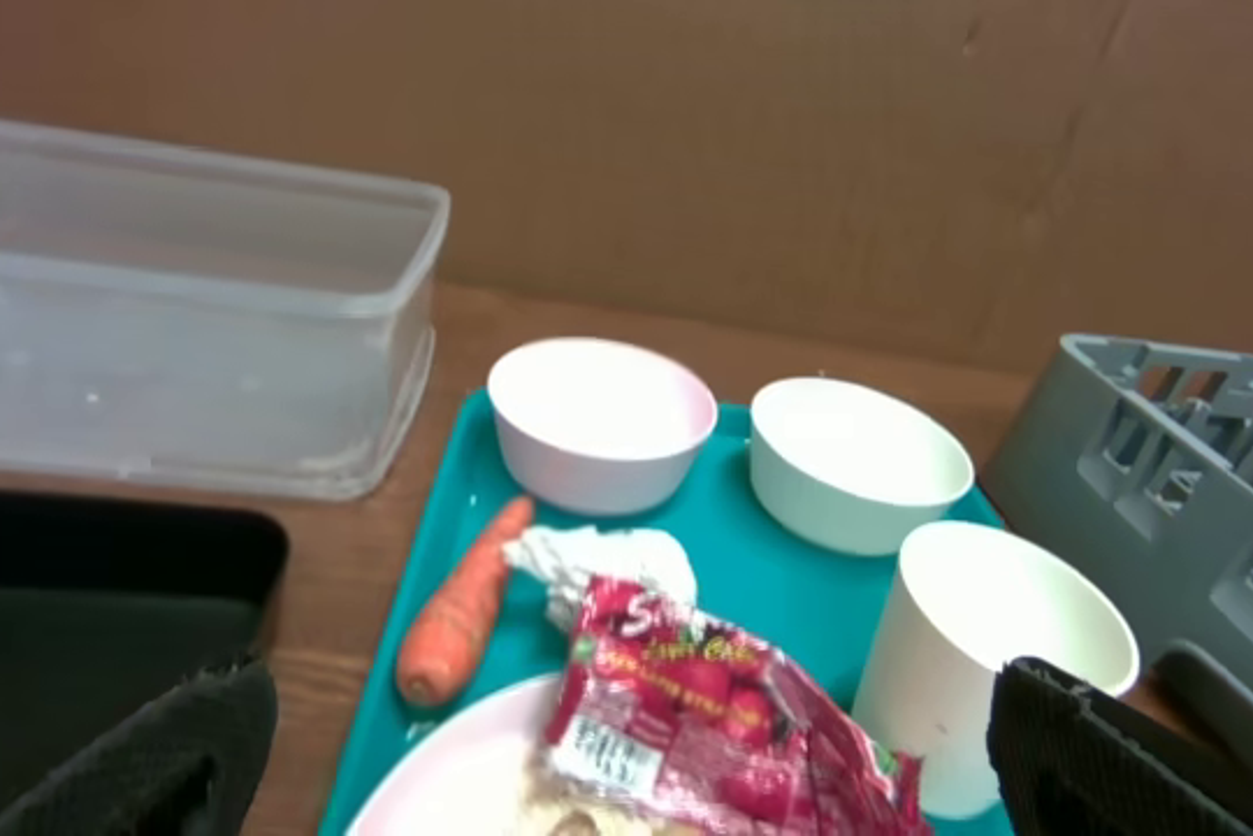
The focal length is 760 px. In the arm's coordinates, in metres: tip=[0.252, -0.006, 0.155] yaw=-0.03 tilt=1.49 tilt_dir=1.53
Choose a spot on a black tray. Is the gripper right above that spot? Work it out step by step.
Black tray: pixel (68, 600)
Where the gripper would land: below the picture
Offset right in the picture ≈ -0.187 m
Offset up in the picture ≈ 0.141 m
Picture right, in the arm's axes = (cos(yaw), sin(yaw)) = (cos(-0.03), sin(-0.03)) = (1.000, -0.030)
Picture up, in the arm's axes = (-sin(yaw), cos(yaw)) = (0.030, 1.000)
Move = offset right × picture right + offset up × picture up = -0.187 × (1.000, -0.030) + 0.141 × (0.030, 1.000) = (-0.183, 0.147) m
New position = tip + move = (0.252, -0.006) + (-0.183, 0.147) = (0.069, 0.141) m
Length of the move = √((-0.183)² + 0.147²) = 0.235 m
Lined up (within 0.02 m)? 0.235 ≥ 0.02, so no
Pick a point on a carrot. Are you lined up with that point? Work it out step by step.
Carrot: pixel (439, 658)
Where the gripper would land: below the picture
Offset right in the picture ≈ -0.041 m
Offset up in the picture ≈ 0.114 m
Picture right, in the arm's axes = (cos(yaw), sin(yaw)) = (cos(-0.03), sin(-0.03)) = (1.000, -0.030)
Picture up, in the arm's axes = (-sin(yaw), cos(yaw)) = (0.030, 1.000)
Move = offset right × picture right + offset up × picture up = -0.041 × (1.000, -0.030) + 0.114 × (0.030, 1.000) = (-0.038, 0.115) m
New position = tip + move = (0.252, -0.006) + (-0.038, 0.115) = (0.214, 0.109) m
Length of the move = √((-0.038)² + 0.115²) = 0.121 m
Lined up (within 0.02 m)? 0.121 ≥ 0.02, so no
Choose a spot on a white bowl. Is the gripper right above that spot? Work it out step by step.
White bowl: pixel (604, 409)
Where the gripper would land: below the picture
Offset right in the picture ≈ 0.008 m
Offset up in the picture ≈ 0.310 m
Picture right, in the arm's axes = (cos(yaw), sin(yaw)) = (cos(-0.03), sin(-0.03)) = (1.000, -0.030)
Picture up, in the arm's axes = (-sin(yaw), cos(yaw)) = (0.030, 1.000)
Move = offset right × picture right + offset up × picture up = 0.008 × (1.000, -0.030) + 0.310 × (0.030, 1.000) = (0.017, 0.310) m
New position = tip + move = (0.252, -0.006) + (0.017, 0.310) = (0.269, 0.304) m
Length of the move = √(0.017² + 0.310²) = 0.310 m
Lined up (within 0.02 m)? 0.310 ≥ 0.02, so no
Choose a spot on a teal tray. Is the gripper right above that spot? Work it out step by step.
Teal tray: pixel (759, 567)
Where the gripper would land: below the picture
Offset right in the picture ≈ 0.093 m
Offset up in the picture ≈ 0.217 m
Picture right, in the arm's axes = (cos(yaw), sin(yaw)) = (cos(-0.03), sin(-0.03)) = (1.000, -0.030)
Picture up, in the arm's axes = (-sin(yaw), cos(yaw)) = (0.030, 1.000)
Move = offset right × picture right + offset up × picture up = 0.093 × (1.000, -0.030) + 0.217 × (0.030, 1.000) = (0.100, 0.214) m
New position = tip + move = (0.252, -0.006) + (0.100, 0.214) = (0.352, 0.208) m
Length of the move = √(0.100² + 0.214²) = 0.236 m
Lined up (within 0.02 m)? 0.236 ≥ 0.02, so no
